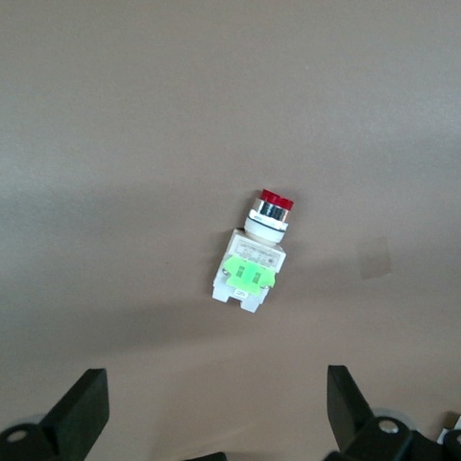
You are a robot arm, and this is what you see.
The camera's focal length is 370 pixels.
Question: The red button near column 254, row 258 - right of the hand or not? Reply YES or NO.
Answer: YES

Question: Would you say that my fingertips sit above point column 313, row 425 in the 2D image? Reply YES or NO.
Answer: YES

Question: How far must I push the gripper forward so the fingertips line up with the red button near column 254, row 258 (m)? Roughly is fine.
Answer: 0.09 meters

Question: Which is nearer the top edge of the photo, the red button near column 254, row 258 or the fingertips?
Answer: the red button near column 254, row 258

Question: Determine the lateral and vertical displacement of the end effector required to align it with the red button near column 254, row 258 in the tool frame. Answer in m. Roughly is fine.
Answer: 0.02 meters to the right and 0.04 meters up

